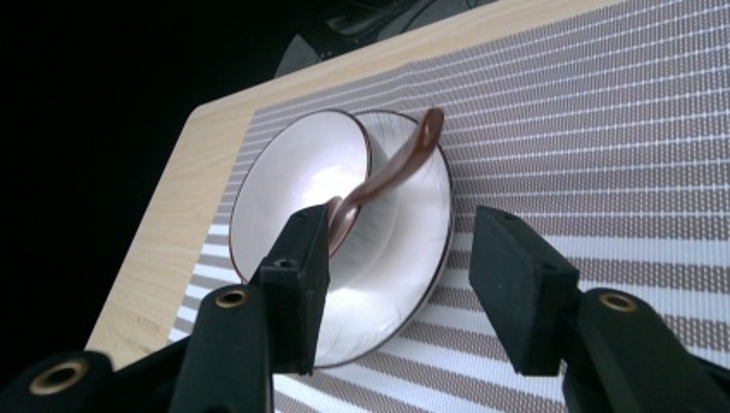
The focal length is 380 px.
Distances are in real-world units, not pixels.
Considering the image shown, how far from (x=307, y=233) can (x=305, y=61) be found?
5.078 feet

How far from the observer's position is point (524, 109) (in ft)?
0.775

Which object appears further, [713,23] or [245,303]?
[713,23]

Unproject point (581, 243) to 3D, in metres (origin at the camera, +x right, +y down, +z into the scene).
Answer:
(0.109, 0.019, 0.187)

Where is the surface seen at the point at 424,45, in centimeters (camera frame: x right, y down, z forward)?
(5.1, -13.7, 31.9)

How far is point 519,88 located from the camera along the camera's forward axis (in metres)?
0.245

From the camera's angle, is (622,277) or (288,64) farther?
(288,64)

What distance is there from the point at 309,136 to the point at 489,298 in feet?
0.606

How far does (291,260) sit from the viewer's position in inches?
2.96

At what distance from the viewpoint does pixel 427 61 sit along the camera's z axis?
1.009ft

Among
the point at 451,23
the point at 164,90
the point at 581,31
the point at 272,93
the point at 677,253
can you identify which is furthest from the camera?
the point at 164,90

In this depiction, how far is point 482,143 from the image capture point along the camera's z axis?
0.802ft

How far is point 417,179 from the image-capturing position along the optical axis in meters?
0.252

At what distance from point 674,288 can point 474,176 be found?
115mm

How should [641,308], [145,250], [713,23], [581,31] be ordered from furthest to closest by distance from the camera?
[145,250] > [581,31] > [713,23] > [641,308]

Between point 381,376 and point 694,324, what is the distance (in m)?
0.154

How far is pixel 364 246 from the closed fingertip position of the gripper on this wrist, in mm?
83

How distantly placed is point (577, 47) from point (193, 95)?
111.8 cm

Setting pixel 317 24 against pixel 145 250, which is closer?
pixel 145 250

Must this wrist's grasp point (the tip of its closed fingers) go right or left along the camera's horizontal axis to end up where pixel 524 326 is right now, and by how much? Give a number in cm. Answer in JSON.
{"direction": "right", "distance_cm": 2.4}

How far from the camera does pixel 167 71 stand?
1057mm

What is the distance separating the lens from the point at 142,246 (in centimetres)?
50.5

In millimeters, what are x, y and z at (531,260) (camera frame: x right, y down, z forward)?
(33, 11, 73)

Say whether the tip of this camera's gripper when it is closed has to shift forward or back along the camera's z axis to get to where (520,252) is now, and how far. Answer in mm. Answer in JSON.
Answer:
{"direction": "back", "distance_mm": 36}

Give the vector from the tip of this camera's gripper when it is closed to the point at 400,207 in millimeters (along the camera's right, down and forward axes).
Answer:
(16, -6, 144)

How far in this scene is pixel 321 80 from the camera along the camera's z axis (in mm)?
397

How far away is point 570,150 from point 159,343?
0.411 m
